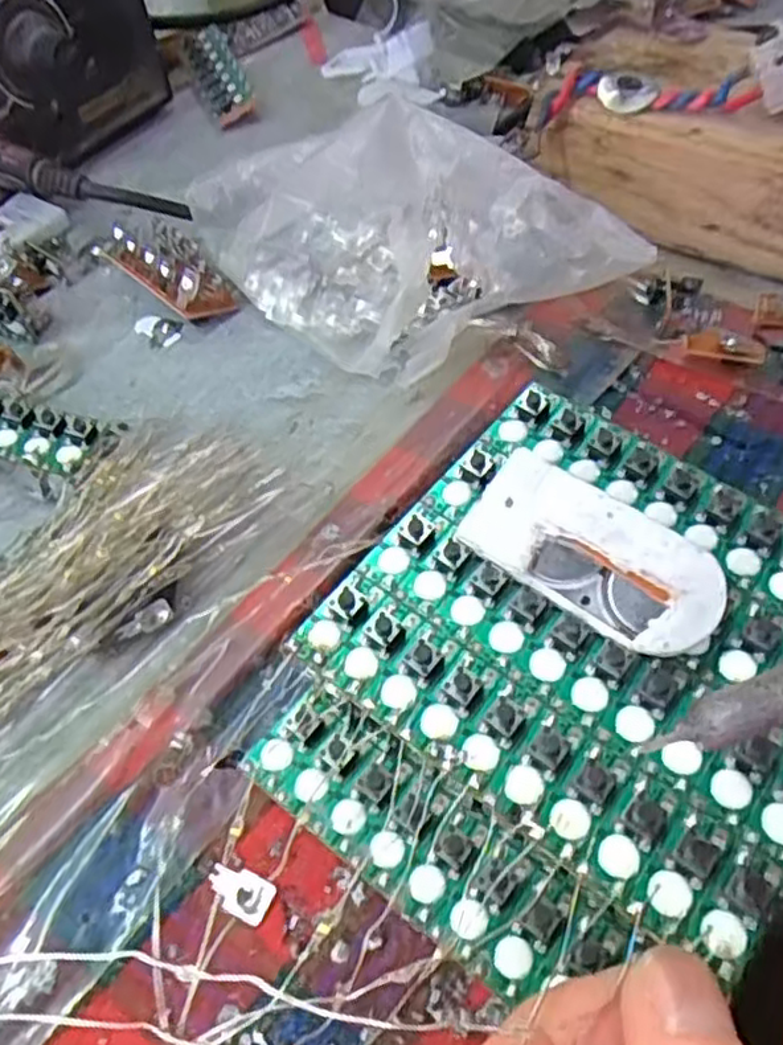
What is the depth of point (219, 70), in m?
0.351
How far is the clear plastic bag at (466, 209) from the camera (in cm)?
25.0
